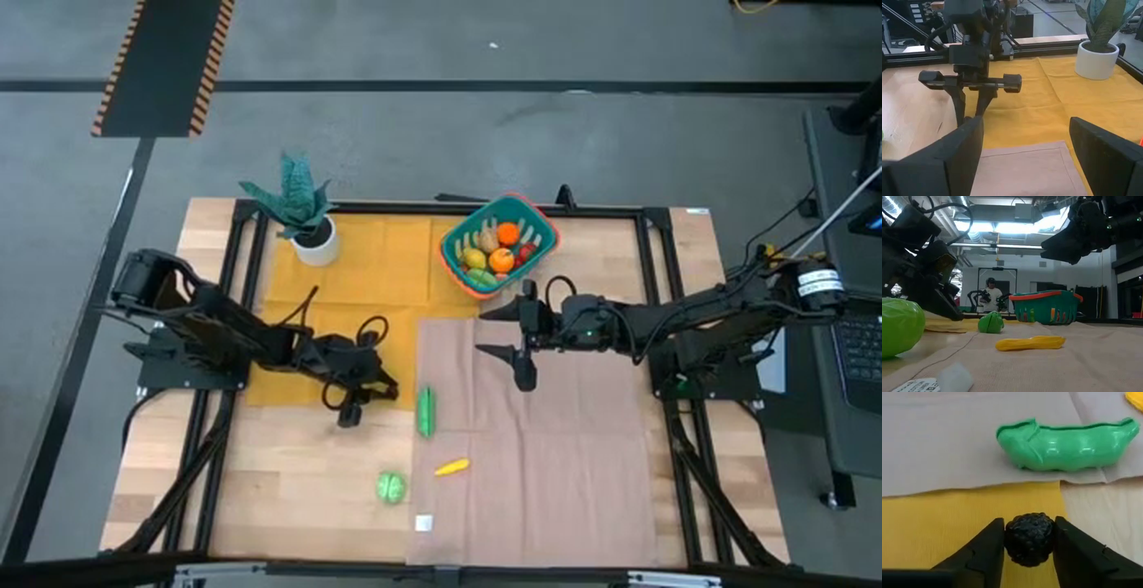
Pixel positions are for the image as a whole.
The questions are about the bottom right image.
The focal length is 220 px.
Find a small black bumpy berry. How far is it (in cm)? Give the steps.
Pixel: (1030, 540)
Opposite edges: (1029, 513), (1029, 566)
Span in pixels = 566 - 513 = 53 px
Real span ≈ 2.4 cm
Distance from the camera = focal length * real span / span in pixels = 220 * 2.4 / 53 = 10.0 cm
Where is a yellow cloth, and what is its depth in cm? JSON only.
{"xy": [888, 529], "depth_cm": 12.3}
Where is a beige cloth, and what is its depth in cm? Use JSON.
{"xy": [922, 440], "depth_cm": 16.1}
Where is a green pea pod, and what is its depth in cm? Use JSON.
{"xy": [1067, 444], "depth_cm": 13.7}
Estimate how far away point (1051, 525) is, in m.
0.097
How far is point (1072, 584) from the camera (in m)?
0.073
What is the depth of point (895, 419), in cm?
17.1
